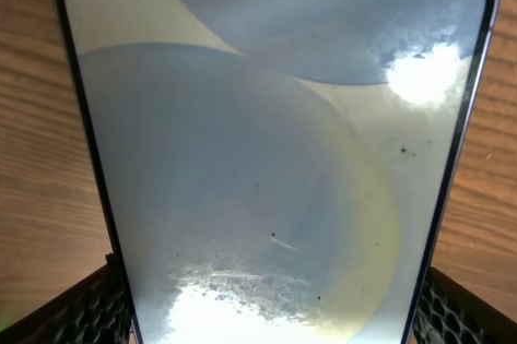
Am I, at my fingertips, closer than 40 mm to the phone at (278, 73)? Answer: No.
